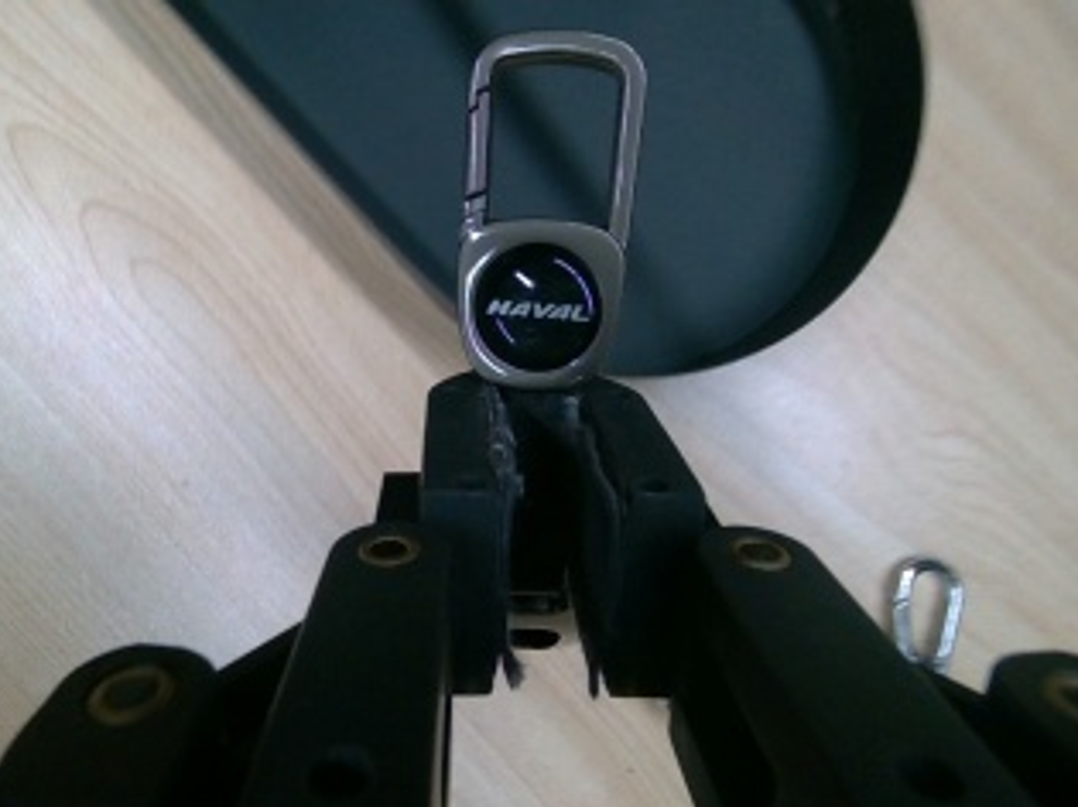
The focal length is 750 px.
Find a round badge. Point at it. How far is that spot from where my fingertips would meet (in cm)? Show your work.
Where the fingertips would meet: at (526, 453), depth ≈ 11.2 cm
Round badge: at (535, 295), depth ≈ 9.2 cm
Ahead = object depth - fingertip depth = 9.2 - 11.2 = -2.0 cm
Right of the fingertips ≈ 0.0 cm
Down from the fingertips ≈ -2.1 cm
Straight-line distance = √(ahead² + right² + down²) = √((-2.0)² + 0.0² + (-2.1)²) = 2.9 cm
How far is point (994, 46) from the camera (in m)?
0.231
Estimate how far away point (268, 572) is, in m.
0.218
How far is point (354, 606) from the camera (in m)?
0.065
